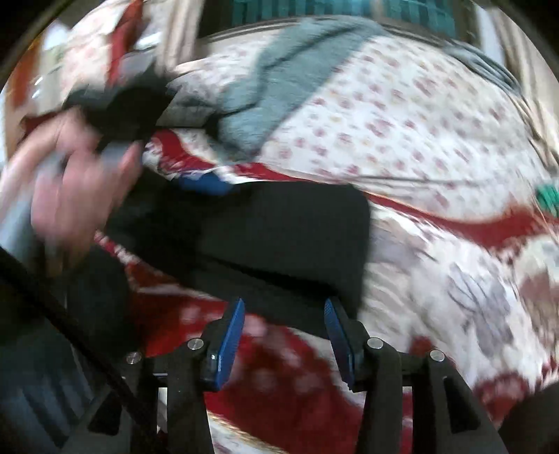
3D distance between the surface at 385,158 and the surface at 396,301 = 416 millimetres
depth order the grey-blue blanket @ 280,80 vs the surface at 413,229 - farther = The grey-blue blanket @ 280,80
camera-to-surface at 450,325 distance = 141 millimetres
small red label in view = No
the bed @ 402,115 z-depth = 437 millimetres
